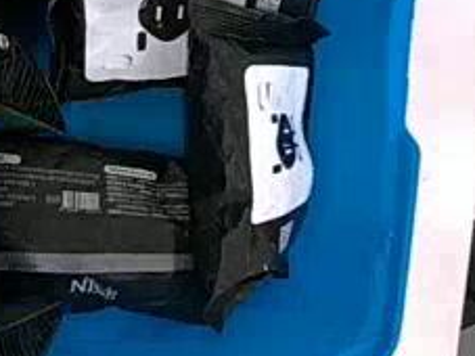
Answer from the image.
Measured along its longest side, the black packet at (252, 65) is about 12 cm.
